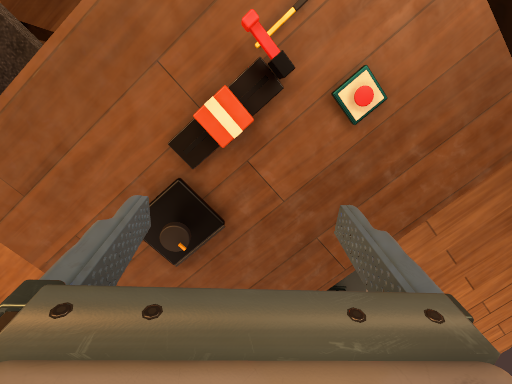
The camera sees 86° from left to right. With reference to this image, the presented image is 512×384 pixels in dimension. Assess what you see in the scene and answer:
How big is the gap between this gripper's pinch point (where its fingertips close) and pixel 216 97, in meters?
0.434

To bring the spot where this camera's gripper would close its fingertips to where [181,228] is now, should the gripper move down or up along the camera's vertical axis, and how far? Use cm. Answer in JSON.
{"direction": "down", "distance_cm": 6.7}

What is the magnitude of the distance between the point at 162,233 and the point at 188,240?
0.192 feet

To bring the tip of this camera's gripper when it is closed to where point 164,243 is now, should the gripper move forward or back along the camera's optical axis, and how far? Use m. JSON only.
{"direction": "forward", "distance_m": 0.453}

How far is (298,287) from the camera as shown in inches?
30.80

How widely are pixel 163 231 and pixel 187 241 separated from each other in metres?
0.057

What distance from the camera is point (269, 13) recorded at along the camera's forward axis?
544mm

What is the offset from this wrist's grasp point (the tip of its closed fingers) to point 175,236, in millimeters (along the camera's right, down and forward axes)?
(-174, 86, 449)

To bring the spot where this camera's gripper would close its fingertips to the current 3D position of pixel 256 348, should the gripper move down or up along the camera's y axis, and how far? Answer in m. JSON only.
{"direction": "down", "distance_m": 0.020}

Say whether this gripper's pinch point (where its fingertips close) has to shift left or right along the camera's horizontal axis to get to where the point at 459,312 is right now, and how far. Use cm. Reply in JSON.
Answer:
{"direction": "right", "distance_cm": 6.0}

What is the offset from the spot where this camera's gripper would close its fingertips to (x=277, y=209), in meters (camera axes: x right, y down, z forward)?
(0.060, 0.030, 0.530)

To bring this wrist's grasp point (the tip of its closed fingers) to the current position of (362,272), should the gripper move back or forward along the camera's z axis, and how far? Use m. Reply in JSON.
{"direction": "back", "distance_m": 0.034}

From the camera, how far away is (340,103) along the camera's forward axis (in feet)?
1.946

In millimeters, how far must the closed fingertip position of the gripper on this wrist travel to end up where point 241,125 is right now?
428

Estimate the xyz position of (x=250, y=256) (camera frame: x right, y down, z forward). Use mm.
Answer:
(-15, 173, 736)

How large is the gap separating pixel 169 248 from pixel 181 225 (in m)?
0.061

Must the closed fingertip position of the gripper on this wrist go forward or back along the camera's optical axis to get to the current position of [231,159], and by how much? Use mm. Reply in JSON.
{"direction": "forward", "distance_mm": 478}

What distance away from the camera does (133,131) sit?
0.604 meters

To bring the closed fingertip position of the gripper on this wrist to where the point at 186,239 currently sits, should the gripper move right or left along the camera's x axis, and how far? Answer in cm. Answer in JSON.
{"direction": "left", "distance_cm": 15.0}

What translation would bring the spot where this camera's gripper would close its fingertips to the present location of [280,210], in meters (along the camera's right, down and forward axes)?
(0.068, 0.033, 0.532)
